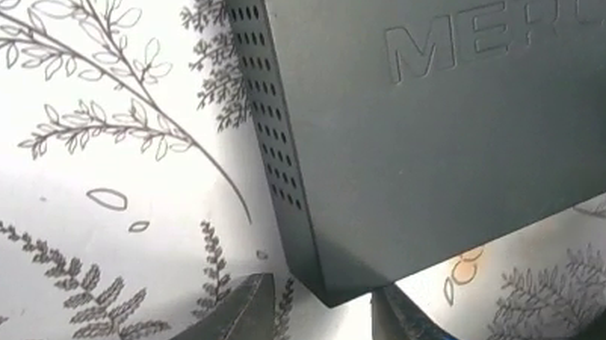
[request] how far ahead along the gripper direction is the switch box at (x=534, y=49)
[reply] The switch box at (x=534, y=49): 3.5 centimetres.
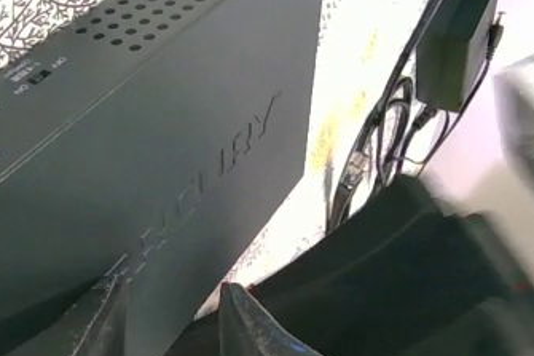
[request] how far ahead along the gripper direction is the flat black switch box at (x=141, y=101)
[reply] The flat black switch box at (x=141, y=101): 2.1 centimetres.
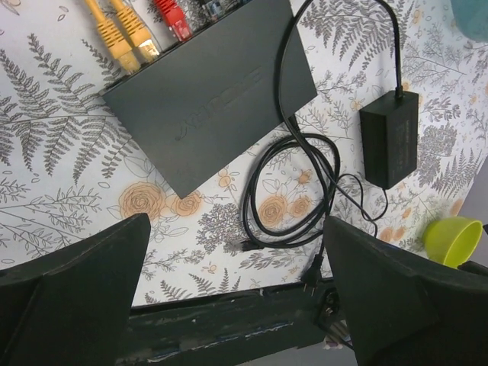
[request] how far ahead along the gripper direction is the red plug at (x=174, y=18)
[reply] The red plug at (x=174, y=18): 13.5 centimetres.
